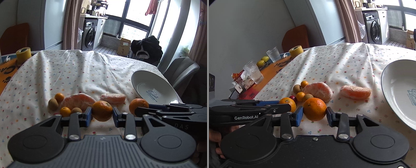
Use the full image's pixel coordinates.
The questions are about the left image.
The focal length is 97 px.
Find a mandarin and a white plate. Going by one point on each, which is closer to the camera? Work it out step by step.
Mandarin: pixel (102, 111), depth ≈ 14.3 cm
White plate: pixel (141, 78), depth ≈ 35.5 cm
Depths: 14.3 < 35.5
Closer to the camera: mandarin
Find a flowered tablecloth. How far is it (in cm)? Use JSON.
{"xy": [72, 72], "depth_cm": 33.1}
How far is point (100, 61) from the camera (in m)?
0.426
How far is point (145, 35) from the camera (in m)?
2.297
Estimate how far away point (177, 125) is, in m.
0.088
